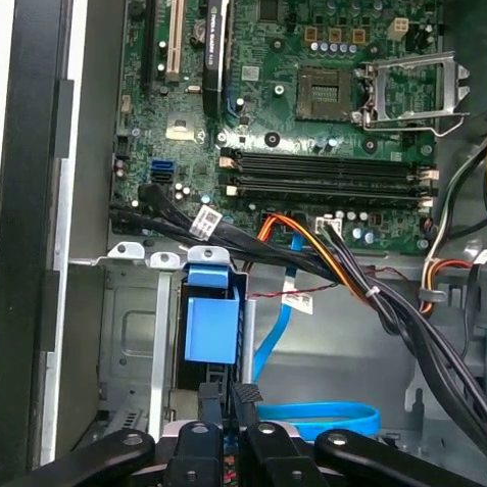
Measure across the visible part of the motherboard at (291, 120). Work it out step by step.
True span ≈ 22.9 cm
Opposite edges: (118, 115), (421, 125)
Apparent span = √((421 − 118)² + (125 − 115)²) = 303 px
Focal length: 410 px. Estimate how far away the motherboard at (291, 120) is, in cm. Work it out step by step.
Depth = focal length × true span ÷ apparent span = 410 × 22.9 ÷ 303 = 31.0 cm
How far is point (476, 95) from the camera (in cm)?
27.3
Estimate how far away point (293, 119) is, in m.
0.311
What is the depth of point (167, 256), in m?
0.169
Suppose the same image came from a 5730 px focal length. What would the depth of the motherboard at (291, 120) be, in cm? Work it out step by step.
Depth = focal length × true span ÷ apparent span = 5730 × 22.9 ÷ 303 = 433.1 cm
